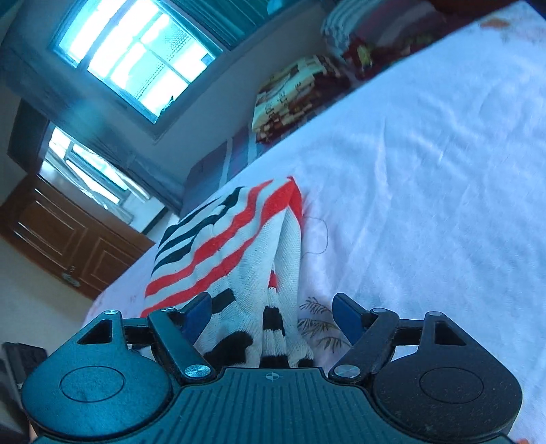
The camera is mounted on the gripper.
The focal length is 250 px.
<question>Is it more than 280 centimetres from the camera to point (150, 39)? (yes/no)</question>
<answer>no</answer>
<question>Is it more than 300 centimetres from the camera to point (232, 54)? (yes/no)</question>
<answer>no</answer>
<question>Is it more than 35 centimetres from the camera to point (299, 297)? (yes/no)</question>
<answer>no</answer>
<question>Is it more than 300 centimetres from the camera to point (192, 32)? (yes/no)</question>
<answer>no</answer>
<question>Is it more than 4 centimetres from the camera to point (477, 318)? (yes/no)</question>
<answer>yes</answer>
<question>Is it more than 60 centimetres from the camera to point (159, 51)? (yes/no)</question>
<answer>yes</answer>
